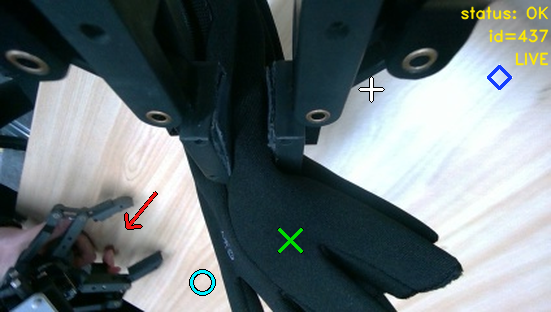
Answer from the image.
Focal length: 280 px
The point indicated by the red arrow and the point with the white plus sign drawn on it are 32.8cm apart.
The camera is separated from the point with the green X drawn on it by 9.8cm.
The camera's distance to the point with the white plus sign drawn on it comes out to 22.5cm.
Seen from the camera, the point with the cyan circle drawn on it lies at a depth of 37.6cm.
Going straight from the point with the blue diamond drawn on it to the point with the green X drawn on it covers 20.9cm.
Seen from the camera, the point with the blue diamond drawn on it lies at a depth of 20.4cm.
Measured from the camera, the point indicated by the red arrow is 35.5cm away.
